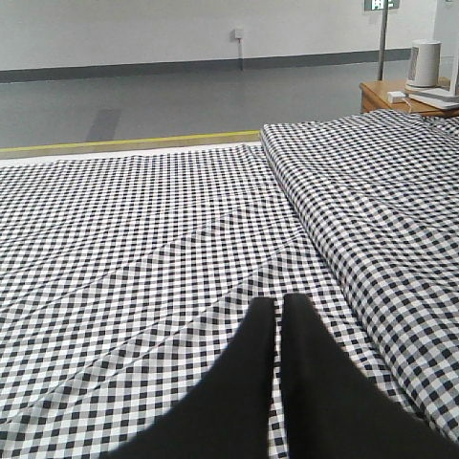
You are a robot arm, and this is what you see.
Prompt: The white cylinder at (425, 50) length?
A) 0.18 m
B) 0.32 m
Response: A

Prompt: Width of the white cylinder at (425, 50) please.
A) 0.11 m
B) 0.07 m
Response: A

